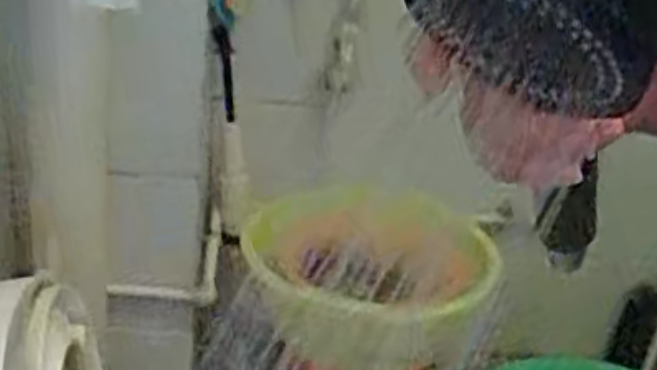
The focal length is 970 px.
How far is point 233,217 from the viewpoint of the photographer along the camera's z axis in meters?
2.152

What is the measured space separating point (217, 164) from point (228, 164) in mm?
42

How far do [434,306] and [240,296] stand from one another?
36.7cm

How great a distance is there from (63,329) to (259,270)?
3.124 ft

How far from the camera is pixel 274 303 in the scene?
1859mm

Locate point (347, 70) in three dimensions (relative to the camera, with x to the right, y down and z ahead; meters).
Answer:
(0.041, -0.252, 2.132)

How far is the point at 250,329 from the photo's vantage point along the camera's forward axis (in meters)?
1.857

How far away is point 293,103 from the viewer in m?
2.116

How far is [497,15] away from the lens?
0.343 metres

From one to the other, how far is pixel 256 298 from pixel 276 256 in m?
0.100

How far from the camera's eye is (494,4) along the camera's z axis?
33.4cm

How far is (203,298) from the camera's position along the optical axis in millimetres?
1784

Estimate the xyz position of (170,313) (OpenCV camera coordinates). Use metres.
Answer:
(-0.288, 0.234, 1.747)

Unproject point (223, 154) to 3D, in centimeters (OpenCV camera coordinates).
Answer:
(-22.7, -6.6, 207.8)

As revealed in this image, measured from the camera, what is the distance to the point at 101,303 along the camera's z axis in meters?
1.681

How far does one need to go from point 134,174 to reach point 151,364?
351 millimetres

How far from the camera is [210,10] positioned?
5.751ft
